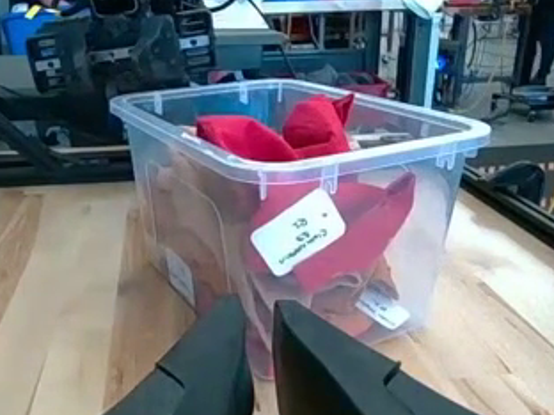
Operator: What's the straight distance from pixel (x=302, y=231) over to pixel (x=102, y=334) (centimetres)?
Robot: About 17.4 cm
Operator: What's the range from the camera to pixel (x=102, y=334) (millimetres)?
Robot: About 398 mm
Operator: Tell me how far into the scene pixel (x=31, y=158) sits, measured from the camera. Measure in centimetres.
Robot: About 70.1 cm
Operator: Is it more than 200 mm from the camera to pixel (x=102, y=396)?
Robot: Yes
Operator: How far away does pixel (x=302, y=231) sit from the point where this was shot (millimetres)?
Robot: About 326 mm
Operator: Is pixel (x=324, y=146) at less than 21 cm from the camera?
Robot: No
